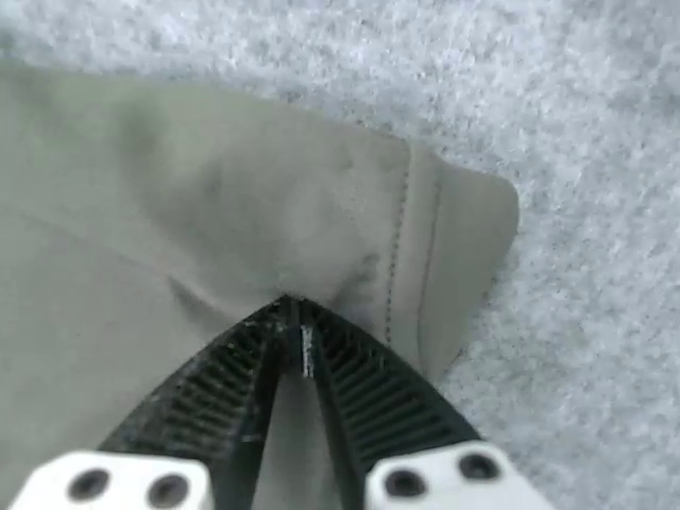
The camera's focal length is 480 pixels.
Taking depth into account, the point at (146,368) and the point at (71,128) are 2.5 in apart.
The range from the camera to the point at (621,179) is 4.7 in.
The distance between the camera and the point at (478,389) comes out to 5.1 in.
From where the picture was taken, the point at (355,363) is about 4.2 in away.
